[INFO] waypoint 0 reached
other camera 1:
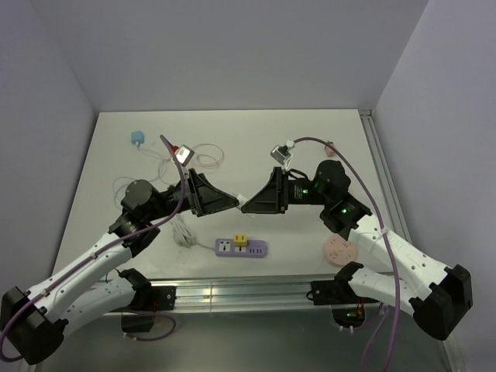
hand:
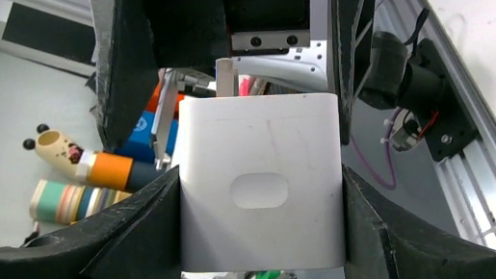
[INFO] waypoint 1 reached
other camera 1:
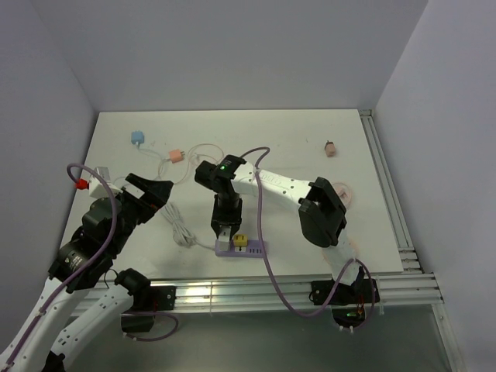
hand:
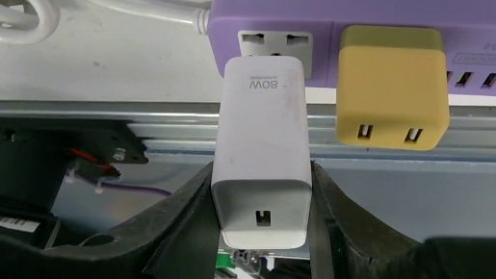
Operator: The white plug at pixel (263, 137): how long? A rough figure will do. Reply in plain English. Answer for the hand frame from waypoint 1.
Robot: Around 7 cm, longest side.
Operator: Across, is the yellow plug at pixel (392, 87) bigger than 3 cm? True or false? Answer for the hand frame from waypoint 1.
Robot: true
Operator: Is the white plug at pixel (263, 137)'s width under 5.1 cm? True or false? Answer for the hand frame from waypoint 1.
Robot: true
